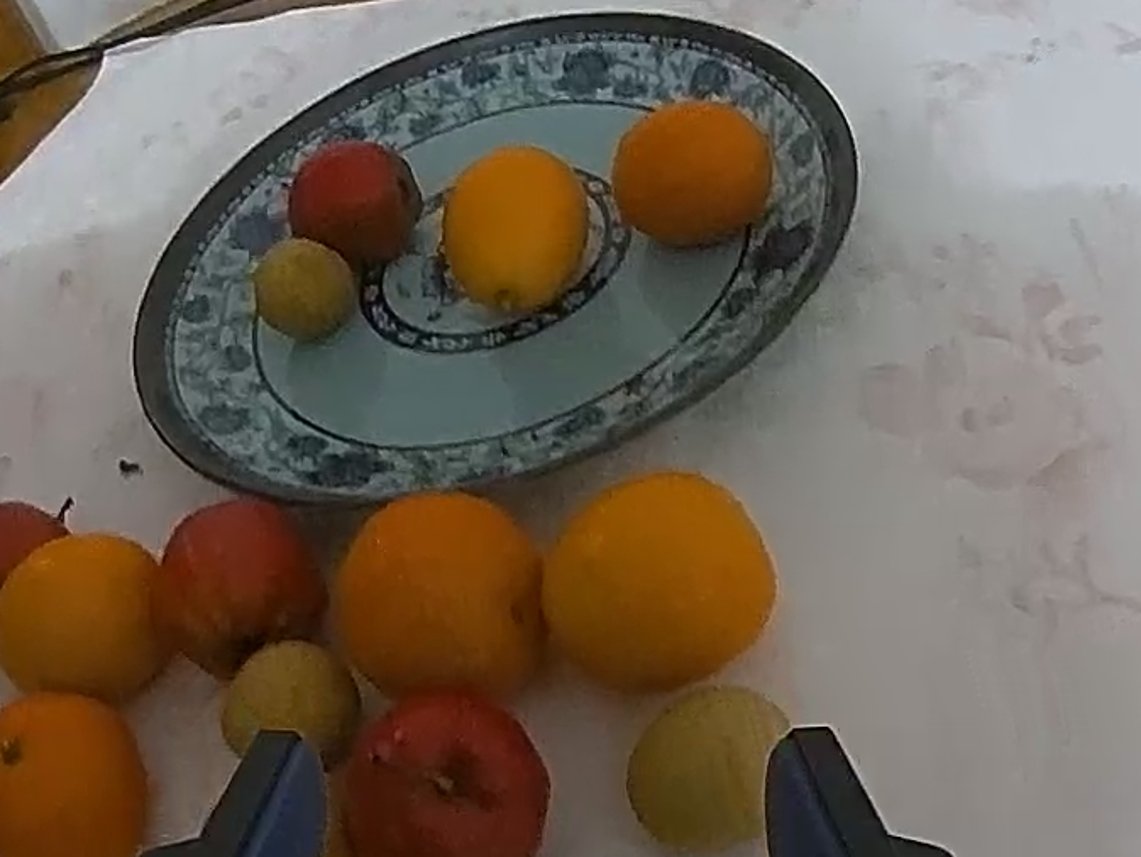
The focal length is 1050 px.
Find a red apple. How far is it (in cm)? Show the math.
Position in the image: (452, 796)
Edges: (351, 746), (540, 841)
Apparent size = √((540 - 351)² + (841 - 746)²) = 212 px
Real size ≈ 3.0 cm
Depth = focal length · real size / apparent size = 1050 · 3.0 / 212 = 14.9 cm
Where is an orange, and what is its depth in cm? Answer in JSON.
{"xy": [80, 613], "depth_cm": 17.8}
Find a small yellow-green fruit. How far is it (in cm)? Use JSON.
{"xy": [706, 766], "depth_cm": 14.1}
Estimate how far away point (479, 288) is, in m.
0.215
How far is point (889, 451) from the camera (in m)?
0.186
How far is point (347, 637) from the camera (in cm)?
16.5
